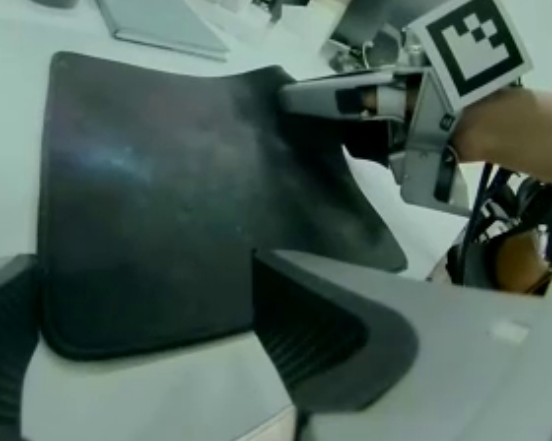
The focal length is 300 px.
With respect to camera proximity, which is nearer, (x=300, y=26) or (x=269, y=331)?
(x=269, y=331)

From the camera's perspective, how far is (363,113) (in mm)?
232

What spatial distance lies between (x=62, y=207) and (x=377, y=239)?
225 mm

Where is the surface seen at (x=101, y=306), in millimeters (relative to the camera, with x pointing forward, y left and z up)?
(102, 60, -36)

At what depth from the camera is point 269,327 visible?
99mm

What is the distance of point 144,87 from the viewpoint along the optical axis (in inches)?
7.49

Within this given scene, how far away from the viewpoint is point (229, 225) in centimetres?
16.7

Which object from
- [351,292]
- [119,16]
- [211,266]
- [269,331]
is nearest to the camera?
[351,292]

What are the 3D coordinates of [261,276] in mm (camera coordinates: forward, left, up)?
(101, 4, -18)

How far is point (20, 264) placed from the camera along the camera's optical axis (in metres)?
0.065

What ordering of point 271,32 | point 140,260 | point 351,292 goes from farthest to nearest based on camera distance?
point 271,32 → point 140,260 → point 351,292

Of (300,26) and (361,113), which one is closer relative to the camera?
(361,113)

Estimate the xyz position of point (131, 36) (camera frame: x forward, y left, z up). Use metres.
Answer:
(0.220, 0.129, 0.172)

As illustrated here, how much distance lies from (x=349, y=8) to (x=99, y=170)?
890 millimetres

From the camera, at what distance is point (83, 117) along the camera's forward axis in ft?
0.453

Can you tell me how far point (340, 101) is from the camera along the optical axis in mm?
232

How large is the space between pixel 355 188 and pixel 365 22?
0.793 metres

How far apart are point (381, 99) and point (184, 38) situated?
0.689ft

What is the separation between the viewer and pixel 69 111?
133 millimetres

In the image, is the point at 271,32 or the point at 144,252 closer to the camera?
the point at 144,252

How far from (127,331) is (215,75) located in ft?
0.852

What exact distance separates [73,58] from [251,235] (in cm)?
17.8

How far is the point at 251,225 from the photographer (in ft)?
0.582
